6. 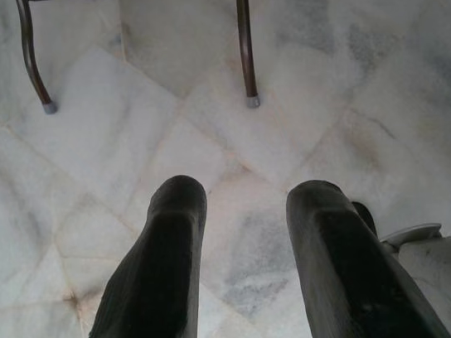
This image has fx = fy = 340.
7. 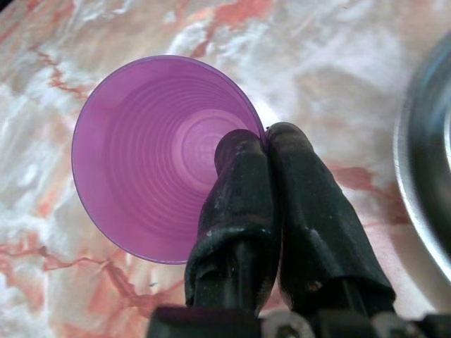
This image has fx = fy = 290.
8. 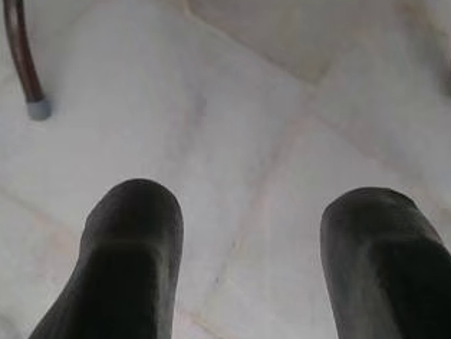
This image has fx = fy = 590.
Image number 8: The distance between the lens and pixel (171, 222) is 9.8 centimetres.
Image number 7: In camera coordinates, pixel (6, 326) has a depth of 21.9 centimetres.
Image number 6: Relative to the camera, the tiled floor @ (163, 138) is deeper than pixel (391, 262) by 62.9 centimetres.
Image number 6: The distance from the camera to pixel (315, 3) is 66.1 centimetres.
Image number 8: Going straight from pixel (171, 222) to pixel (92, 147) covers 57.7 centimetres.
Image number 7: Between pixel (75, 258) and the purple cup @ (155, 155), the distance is 13.9 centimetres.
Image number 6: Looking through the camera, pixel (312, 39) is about 65.8 centimetres away.
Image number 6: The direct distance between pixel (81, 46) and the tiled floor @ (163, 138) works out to 28.4 centimetres.
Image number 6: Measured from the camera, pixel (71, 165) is 73.0 centimetres away.
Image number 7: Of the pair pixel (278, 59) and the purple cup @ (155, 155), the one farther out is pixel (278, 59).
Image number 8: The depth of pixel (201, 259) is 63.2 centimetres.
